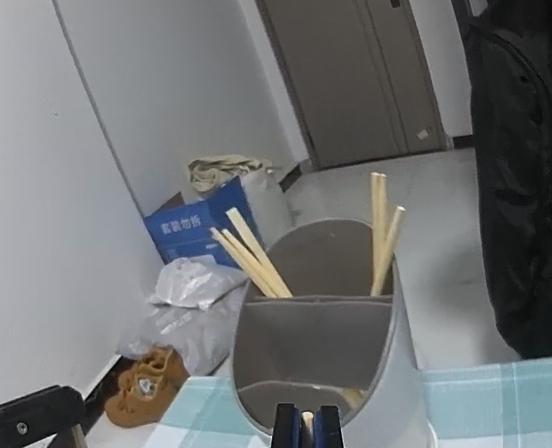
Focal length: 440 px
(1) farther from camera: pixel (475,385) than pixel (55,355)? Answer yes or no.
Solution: No.
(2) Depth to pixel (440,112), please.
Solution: Approx. 2.29 metres.
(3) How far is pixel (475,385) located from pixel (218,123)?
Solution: Approx. 1.87 metres.
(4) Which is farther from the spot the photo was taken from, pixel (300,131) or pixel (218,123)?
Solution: Pixel (300,131).
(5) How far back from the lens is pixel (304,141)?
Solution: Approx. 2.68 metres.
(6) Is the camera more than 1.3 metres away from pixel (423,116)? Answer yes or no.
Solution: Yes.
